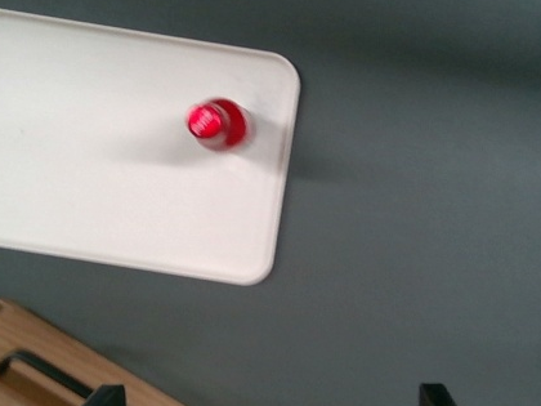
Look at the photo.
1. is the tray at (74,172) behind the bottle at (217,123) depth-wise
yes
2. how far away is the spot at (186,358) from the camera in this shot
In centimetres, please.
About 61.0 centimetres from the camera.
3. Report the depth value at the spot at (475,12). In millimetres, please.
About 555 millimetres from the camera.
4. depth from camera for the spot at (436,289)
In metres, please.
0.588 metres or so.
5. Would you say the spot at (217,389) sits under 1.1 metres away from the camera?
yes
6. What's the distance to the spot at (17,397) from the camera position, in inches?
18.4 inches or so.
